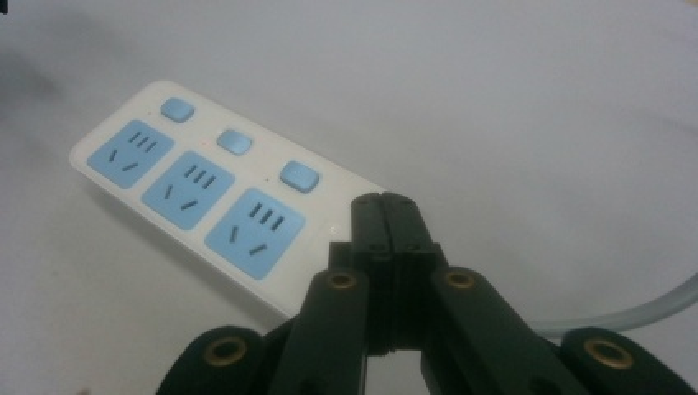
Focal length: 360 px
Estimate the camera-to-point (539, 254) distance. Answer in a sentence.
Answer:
That's 0.181 meters.
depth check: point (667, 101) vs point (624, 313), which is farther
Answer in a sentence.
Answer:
Point (667, 101), it's more distant.
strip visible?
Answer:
Yes.
